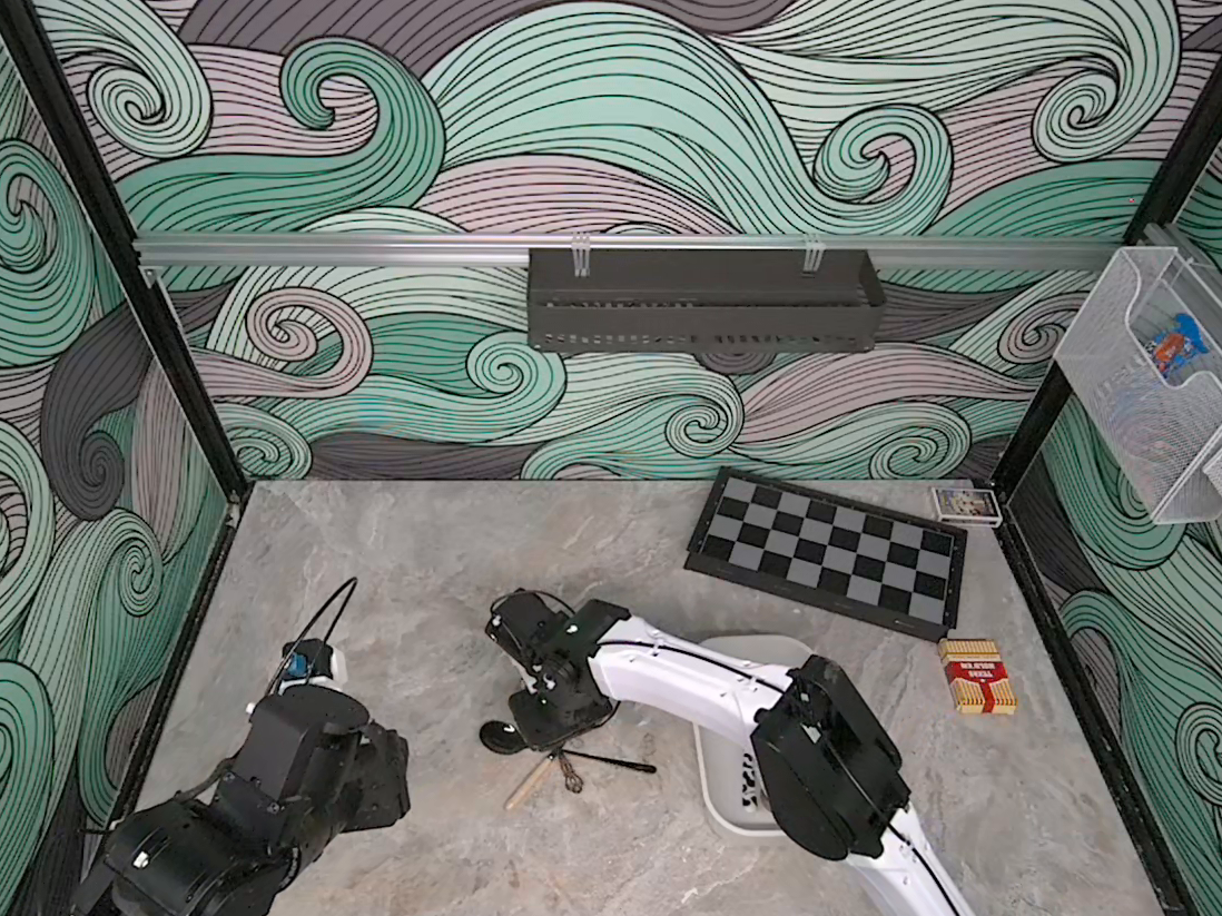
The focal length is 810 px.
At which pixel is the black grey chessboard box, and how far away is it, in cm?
(781, 538), 112.0 cm
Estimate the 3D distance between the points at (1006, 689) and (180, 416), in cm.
114.5
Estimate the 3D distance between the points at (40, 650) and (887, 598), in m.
0.979
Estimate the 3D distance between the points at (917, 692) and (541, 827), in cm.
49.8
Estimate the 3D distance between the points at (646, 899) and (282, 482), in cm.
82.8
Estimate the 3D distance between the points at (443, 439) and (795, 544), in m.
0.550
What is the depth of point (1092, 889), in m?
0.853
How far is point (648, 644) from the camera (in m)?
0.687
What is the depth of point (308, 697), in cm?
51.9
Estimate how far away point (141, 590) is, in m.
1.035
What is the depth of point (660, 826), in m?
0.898
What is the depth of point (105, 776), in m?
0.949
